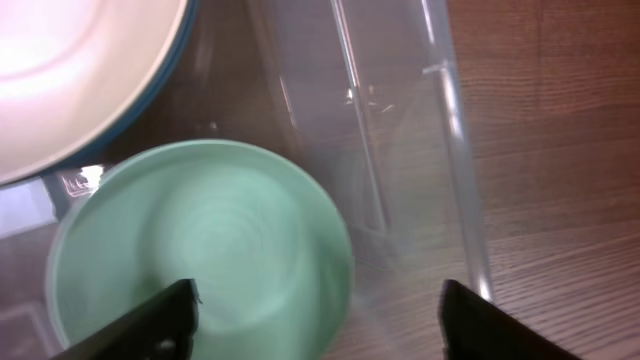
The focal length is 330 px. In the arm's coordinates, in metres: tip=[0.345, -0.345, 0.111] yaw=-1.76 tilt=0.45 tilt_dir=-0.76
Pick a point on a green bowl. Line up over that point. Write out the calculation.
Green bowl: at (207, 213)
Where the gripper would land: (279, 229)
Gap right in the image ≈ -0.038 m
Gap up in the image ≈ 0.009 m
Image right, in the arm's axes = (cos(yaw), sin(yaw)) = (cos(-1.76), sin(-1.76)) = (-0.188, -0.982)
Image up, in the arm's axes = (-sin(yaw), cos(yaw)) = (0.982, -0.188)
Move = gap right × image right + gap up × image up = -0.038 × (-0.188, -0.982) + 0.009 × (0.982, -0.188) = (0.016, 0.036) m
Goal = tip + move = (0.345, -0.345) + (0.016, 0.036) = (0.361, -0.309) m
Distance to move = √(0.016² + 0.036²) = 0.039 m
Lined up before the move (within 0.02 m)? 0.039 ≥ 0.02, so no
